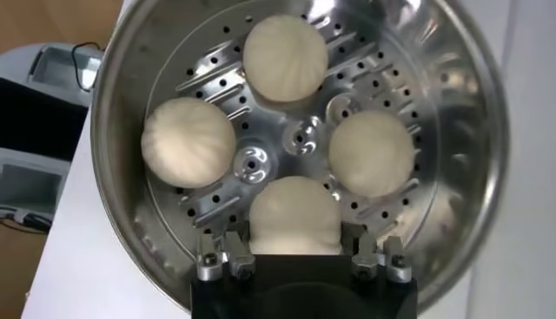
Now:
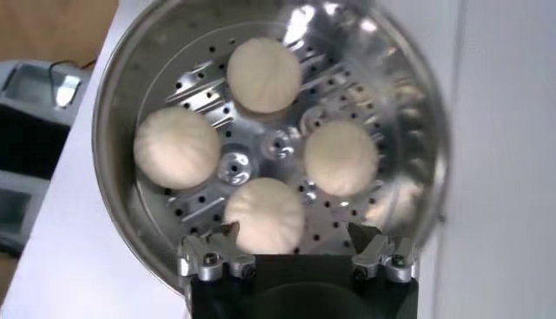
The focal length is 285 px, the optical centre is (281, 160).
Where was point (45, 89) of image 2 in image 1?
[70, 72]
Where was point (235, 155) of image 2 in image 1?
[253, 150]
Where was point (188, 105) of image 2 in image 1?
[200, 94]
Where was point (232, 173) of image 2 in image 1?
[249, 171]
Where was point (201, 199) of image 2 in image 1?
[216, 199]
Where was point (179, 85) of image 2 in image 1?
[190, 71]
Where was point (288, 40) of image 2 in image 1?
[313, 16]
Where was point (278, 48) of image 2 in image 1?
[301, 26]
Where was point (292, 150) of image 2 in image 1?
[316, 144]
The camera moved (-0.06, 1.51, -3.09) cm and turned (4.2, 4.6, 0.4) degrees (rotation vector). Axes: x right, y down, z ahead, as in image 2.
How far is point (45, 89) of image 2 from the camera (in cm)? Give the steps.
Same point in image 1: (70, 72)
Lens distortion: small
With the camera's turn undone = (70, 72) rotated by (-4.2, -4.6, -0.4) degrees = (37, 91)
Shift in x = 37 − 45 = -8 px, too small to triangulate
Depth ≈ 91.5 cm
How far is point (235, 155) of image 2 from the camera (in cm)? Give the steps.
Same point in image 1: (253, 150)
Lens distortion: small
With the camera's turn undone = (253, 150) rotated by (-4.2, -4.6, -0.4) degrees = (230, 171)
Shift in y = 171 − 155 = 16 px
Pixels from centre = 171 − 160 = 11 px
Depth = (focal length × move down − pixels from centre × move ahead) ÷ shift = (285 × 1.51 − 11 × (-3.09)) ÷ 16 = (430.35 − (-33.99)) ÷ 16 = 464.34 ÷ 16 = 29.0 cm
